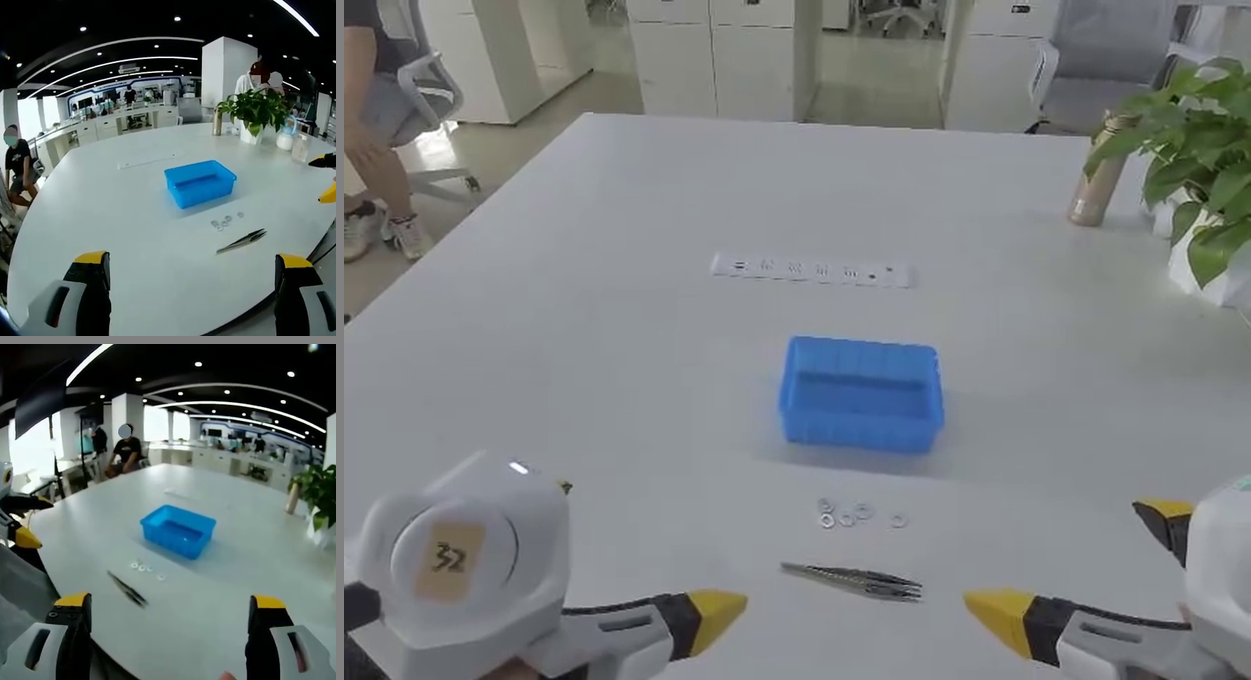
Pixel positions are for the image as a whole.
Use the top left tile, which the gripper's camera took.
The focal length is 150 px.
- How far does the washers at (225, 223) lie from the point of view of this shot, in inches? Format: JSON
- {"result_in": 11.7}
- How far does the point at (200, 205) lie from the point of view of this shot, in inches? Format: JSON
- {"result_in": 14.2}
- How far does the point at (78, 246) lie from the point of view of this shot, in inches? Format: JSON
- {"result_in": 10.8}
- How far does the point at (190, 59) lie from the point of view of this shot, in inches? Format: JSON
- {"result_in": 154.6}
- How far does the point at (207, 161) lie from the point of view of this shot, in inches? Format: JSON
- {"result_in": 17.9}
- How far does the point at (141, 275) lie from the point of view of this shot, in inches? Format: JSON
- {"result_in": 8.4}
